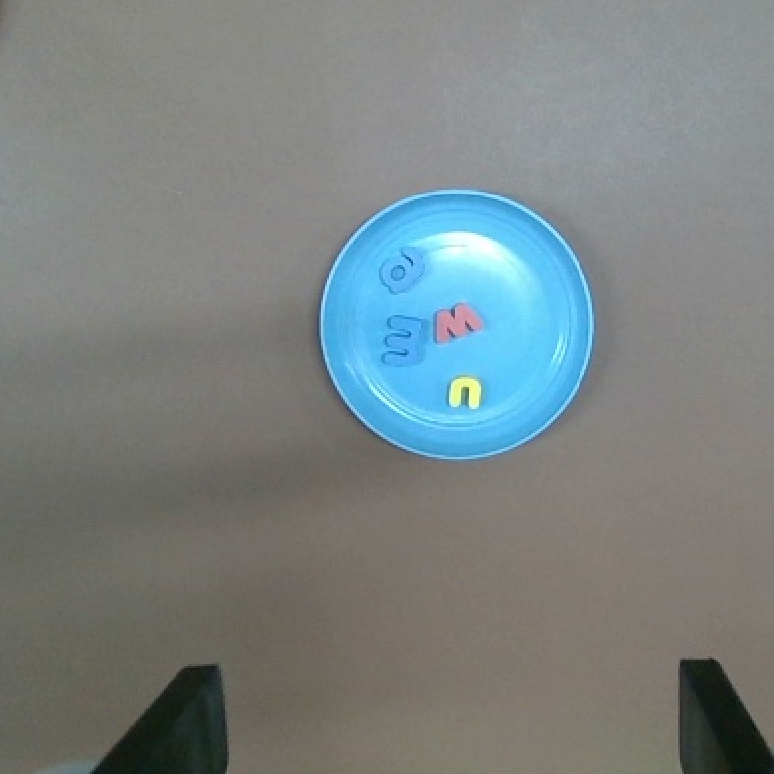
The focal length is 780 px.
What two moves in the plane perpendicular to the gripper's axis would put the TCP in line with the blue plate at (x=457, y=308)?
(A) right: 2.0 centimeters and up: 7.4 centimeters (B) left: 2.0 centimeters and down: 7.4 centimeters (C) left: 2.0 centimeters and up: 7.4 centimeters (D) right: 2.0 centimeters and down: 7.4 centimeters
C
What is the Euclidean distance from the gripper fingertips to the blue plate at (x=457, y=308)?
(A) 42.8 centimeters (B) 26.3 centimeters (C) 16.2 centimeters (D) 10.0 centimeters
A
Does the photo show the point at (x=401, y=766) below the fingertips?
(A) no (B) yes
B
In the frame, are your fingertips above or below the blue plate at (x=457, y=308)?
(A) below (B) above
A
